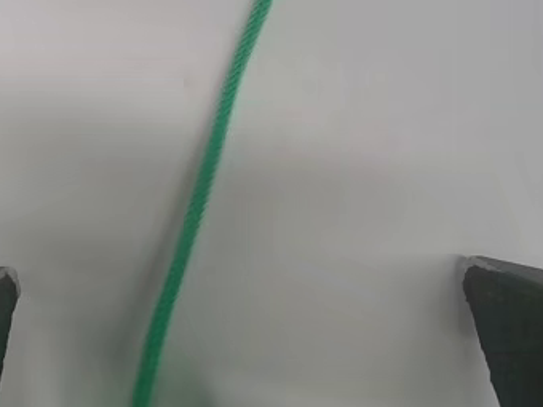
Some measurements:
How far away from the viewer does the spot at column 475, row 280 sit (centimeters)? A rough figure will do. Estimated at 9 cm.
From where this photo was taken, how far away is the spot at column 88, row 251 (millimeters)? The camera is 104 mm from the spot at column 88, row 251.
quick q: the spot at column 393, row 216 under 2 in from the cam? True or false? false
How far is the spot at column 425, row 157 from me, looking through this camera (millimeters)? I'd estimate 106 mm.
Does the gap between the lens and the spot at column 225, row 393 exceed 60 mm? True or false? true
